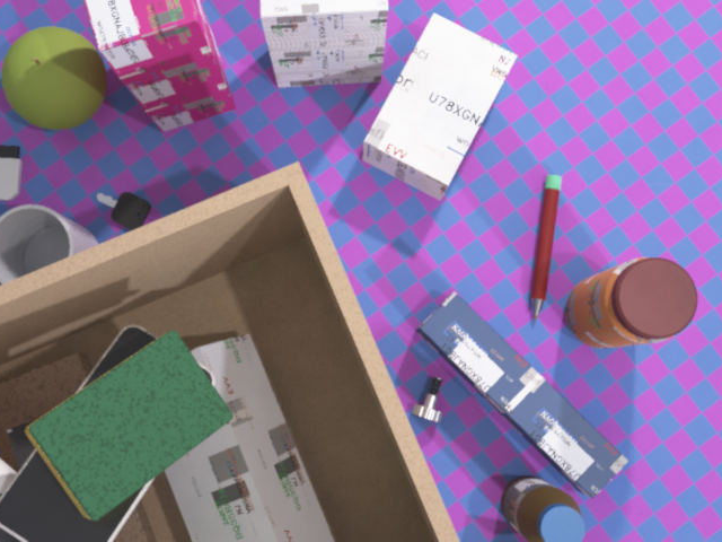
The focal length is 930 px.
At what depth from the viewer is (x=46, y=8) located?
807mm

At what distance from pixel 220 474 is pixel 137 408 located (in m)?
0.122

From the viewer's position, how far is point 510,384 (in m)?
0.729

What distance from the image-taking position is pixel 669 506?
0.765 metres

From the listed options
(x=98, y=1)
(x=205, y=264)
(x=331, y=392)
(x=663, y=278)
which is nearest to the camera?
(x=98, y=1)

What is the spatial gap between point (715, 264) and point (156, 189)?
1.564ft

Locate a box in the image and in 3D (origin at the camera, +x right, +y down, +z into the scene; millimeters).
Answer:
[163,58], at (-137, -147, 639)

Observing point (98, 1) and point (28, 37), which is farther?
point (28, 37)

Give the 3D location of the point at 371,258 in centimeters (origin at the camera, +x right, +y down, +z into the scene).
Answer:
(0.9, -1.1, 78.5)

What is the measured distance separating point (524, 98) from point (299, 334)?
0.279 meters

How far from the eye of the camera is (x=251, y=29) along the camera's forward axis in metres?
0.806

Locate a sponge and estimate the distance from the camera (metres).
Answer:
[129,425], 0.578 metres

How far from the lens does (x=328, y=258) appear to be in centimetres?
56.3

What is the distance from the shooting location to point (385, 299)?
78.1cm

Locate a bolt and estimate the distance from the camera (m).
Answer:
(430,402), 0.755 m

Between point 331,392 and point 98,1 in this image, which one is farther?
point 331,392

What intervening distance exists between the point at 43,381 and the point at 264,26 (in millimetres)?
332

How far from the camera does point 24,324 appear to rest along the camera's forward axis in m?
0.645

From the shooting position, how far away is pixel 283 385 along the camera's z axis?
76.9 centimetres

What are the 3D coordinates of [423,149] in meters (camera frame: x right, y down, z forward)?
(0.049, -0.095, 0.730)
